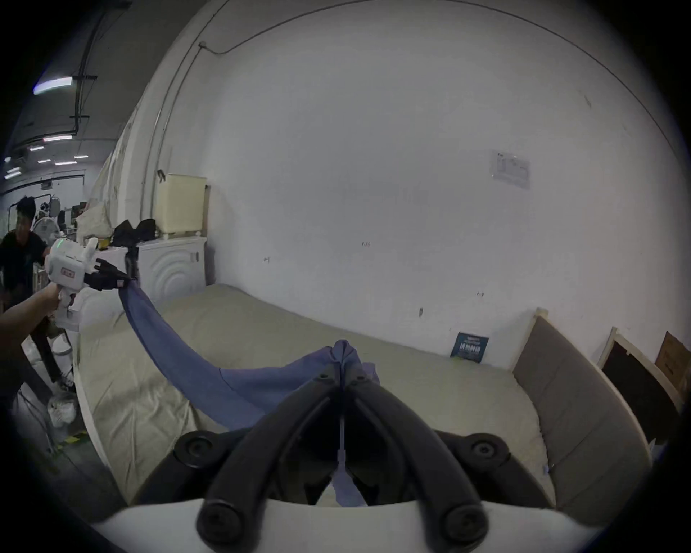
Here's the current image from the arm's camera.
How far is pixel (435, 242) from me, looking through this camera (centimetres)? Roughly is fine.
Around 89 cm
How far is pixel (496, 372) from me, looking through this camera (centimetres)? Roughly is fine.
Around 74 cm
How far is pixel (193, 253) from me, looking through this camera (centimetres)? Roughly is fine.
Around 126 cm
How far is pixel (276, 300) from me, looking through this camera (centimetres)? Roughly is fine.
Around 129 cm
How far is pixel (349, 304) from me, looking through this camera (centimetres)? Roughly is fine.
Around 110 cm
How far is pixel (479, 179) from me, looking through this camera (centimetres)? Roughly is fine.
Around 75 cm
